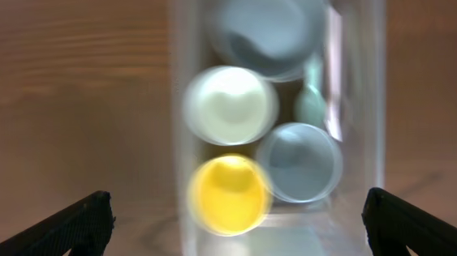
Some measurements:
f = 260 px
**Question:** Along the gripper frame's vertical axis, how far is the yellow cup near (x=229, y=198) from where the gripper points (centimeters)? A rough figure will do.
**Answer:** down 12 cm

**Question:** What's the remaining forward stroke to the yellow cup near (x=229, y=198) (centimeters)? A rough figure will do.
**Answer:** ~12 cm

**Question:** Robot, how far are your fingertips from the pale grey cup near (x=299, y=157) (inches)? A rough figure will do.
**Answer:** ~7 in

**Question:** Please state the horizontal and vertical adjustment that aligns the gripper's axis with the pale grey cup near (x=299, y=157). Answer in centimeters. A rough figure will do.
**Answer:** right 7 cm; down 9 cm

